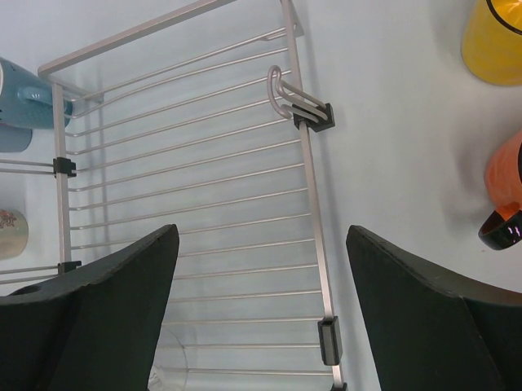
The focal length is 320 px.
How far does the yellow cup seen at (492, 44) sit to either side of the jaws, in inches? About 7in right, I think.
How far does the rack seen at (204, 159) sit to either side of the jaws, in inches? About 3in left, I think.
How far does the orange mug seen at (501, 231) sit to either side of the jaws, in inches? About 7in right, I think.
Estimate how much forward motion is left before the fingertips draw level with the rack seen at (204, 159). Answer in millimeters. The rack seen at (204, 159): 197mm.
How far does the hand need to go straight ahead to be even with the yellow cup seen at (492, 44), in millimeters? Around 163mm forward.
